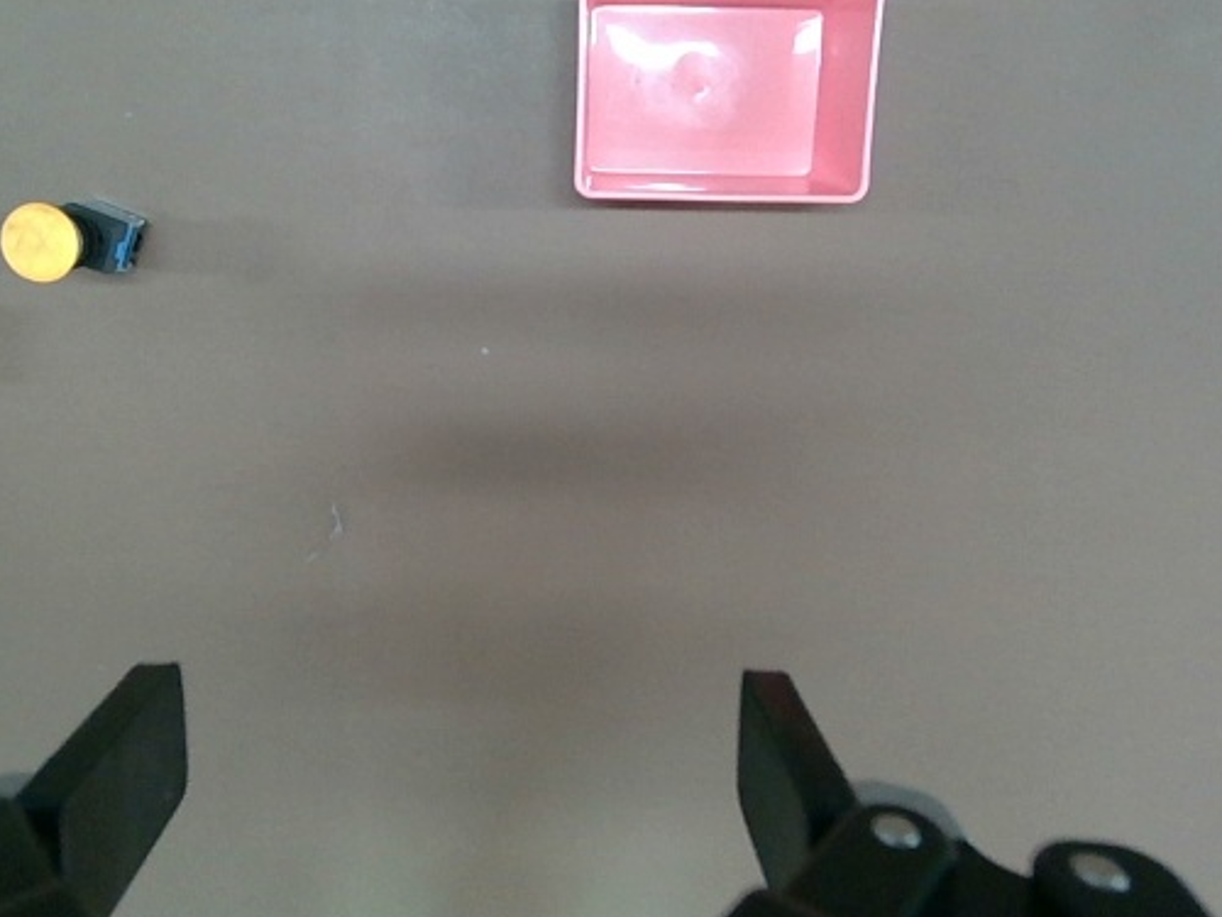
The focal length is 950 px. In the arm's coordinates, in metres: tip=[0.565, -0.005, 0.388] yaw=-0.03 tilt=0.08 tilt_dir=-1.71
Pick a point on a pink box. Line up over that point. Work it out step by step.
Pink box: at (729, 86)
Spot straight below the gripper: (514, 324)
Gap right in the picture ≈ 0.120 m
Gap up in the picture ≈ 0.133 m
Picture right, in the arm's axes = (cos(yaw), sin(yaw)) = (cos(-0.03), sin(-0.03)) = (1.000, -0.030)
Picture up, in the arm's axes = (-sin(yaw), cos(yaw)) = (0.030, 1.000)
Move = gap right × picture right + gap up × picture up = 0.120 × (1.000, -0.030) + 0.133 × (0.030, 1.000) = (0.124, 0.129) m
Goal = tip + move = (0.565, -0.005) + (0.124, 0.129) = (0.689, 0.124) m
Distance to move = √(0.124² + 0.129²) = 0.179 m
Lined up before moving (within 0.02 m)? 0.179 ≥ 0.02, so no
